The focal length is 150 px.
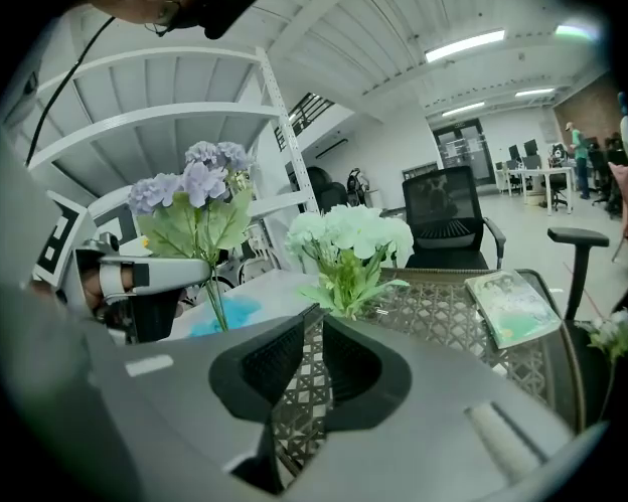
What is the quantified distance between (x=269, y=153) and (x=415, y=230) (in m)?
1.16

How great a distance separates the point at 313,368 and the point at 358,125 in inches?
177.76

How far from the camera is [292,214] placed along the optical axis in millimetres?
1088

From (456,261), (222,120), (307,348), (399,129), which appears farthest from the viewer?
(399,129)

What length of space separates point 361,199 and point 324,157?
173.4cm

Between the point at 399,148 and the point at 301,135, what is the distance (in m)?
2.49

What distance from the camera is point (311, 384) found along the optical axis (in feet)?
0.79

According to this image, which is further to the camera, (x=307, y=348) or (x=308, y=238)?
(x=307, y=348)

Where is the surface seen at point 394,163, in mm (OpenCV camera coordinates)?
(1943, -2126, 3150)

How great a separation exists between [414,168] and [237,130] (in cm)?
384.8

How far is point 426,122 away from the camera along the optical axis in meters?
2.36

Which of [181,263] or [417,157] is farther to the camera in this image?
[417,157]

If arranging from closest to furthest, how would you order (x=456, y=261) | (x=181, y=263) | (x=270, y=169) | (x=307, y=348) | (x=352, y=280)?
1. (x=181, y=263)
2. (x=352, y=280)
3. (x=307, y=348)
4. (x=456, y=261)
5. (x=270, y=169)

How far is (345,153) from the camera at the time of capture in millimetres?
3726

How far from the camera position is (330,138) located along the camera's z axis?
3712 mm

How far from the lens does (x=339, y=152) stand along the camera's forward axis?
3.80 meters

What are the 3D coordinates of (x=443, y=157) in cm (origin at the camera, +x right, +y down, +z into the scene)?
(353.4, -254.6, 301.0)

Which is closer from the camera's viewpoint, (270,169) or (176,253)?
(176,253)

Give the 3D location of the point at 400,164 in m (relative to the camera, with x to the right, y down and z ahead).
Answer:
(2.067, -2.077, 3.082)

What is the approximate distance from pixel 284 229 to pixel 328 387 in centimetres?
96.0

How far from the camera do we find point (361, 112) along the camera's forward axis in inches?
91.52

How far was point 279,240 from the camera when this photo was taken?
43.32 inches

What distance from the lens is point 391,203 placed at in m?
3.56
